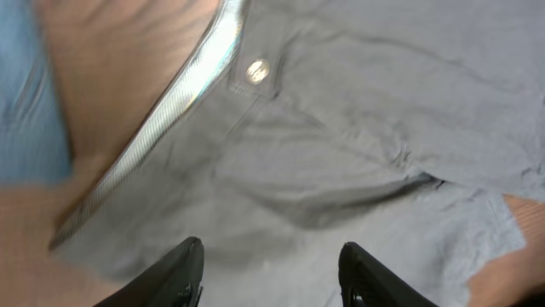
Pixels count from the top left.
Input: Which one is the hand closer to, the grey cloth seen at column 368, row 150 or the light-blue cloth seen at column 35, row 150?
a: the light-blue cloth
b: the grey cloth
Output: a
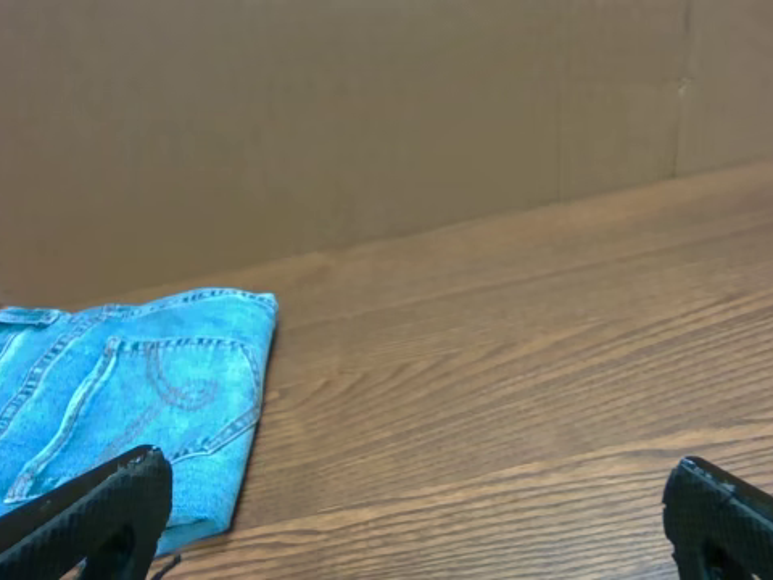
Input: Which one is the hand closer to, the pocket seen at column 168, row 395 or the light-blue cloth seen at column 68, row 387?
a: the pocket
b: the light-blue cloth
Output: a
